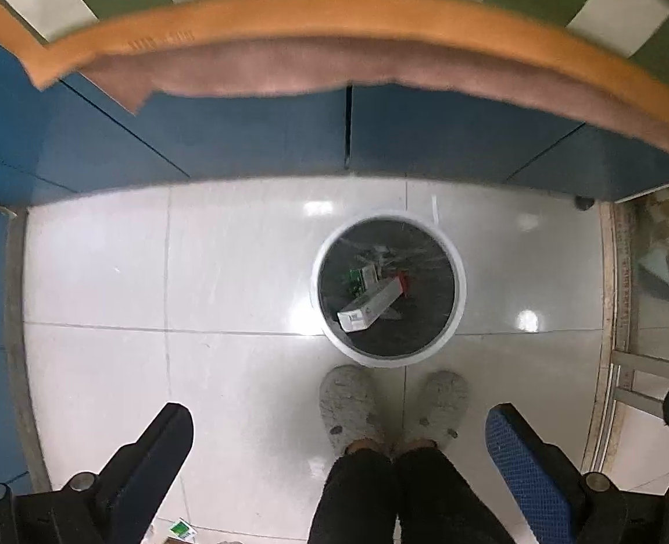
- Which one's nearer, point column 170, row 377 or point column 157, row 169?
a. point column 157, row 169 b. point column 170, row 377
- a
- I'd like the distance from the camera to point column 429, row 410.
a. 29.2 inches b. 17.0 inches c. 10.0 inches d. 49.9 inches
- a
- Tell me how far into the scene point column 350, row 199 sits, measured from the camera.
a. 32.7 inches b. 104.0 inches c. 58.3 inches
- a
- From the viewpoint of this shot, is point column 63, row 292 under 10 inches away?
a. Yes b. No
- b
